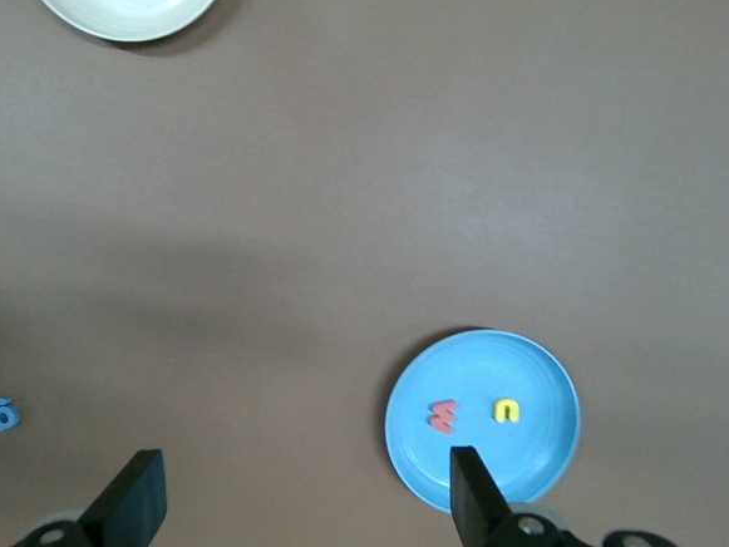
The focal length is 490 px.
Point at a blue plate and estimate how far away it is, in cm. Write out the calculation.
Pixel: (486, 389)
Edge pixels: (386, 429), (579, 406)
Size in pixels = √((579 - 386)² + (429 - 406)²) = 194 px
Actual size ≈ 19.6 cm
Depth = focal length · actual size / size in pixels = 490 · 19.6 / 194 = 49.5 cm
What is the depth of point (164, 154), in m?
0.475
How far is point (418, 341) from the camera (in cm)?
50.0
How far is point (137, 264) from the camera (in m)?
0.487
